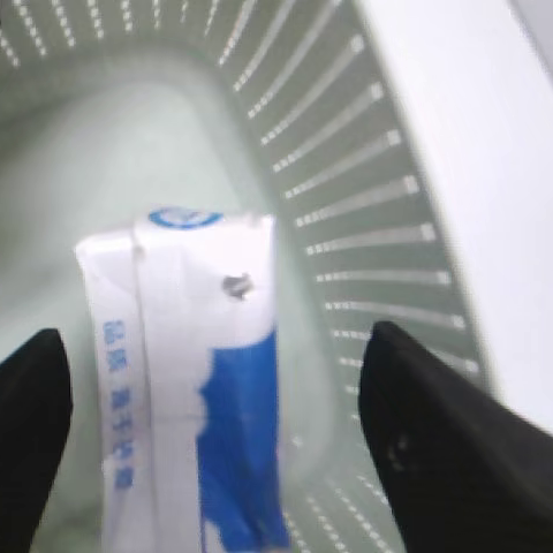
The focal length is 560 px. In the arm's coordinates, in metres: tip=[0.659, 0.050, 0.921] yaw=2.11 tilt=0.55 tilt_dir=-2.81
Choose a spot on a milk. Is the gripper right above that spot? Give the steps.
Milk: pixel (183, 347)
Spot straight below the gripper: (220, 374)
Error right in the image ≈ -0.008 m
Error up in the image ≈ 0.006 m
Image right, in the arm's axes = (cos(yaw), sin(yaw)) = (cos(2.11), sin(2.11)) = (-0.513, 0.858)
Image up, in the arm's axes = (-sin(yaw), cos(yaw)) = (-0.858, -0.513)
Move = error right · image right + error up · image up = -0.008 · (-0.513, 0.858) + 0.006 · (-0.858, -0.513) = (-0.001, -0.010) m
Target = tip + move = (0.659, 0.050) + (-0.001, -0.010) = (0.658, 0.040) m
Distance to move = √((-0.001)² + (-0.010)²) = 0.010 m
Lined up (within 0.02 m)? 0.010 < 0.02, so yes
